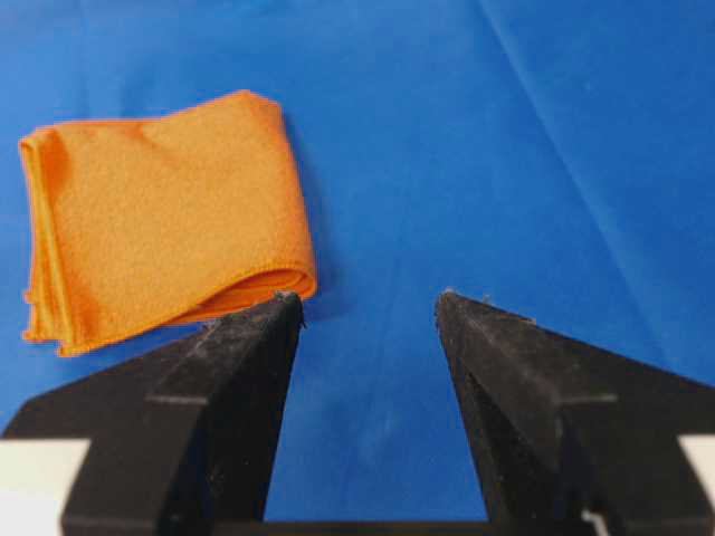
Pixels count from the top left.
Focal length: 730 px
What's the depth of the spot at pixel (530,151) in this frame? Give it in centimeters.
Roughly 43.7 centimeters.
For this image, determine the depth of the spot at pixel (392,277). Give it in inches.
15.2 inches, roughly.
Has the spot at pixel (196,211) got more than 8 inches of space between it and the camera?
Yes
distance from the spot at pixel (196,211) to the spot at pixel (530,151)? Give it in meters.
Roughly 0.201 meters in a straight line.
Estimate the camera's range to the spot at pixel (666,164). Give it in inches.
It's roughly 16.9 inches from the lens.
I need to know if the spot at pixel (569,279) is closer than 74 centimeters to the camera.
Yes
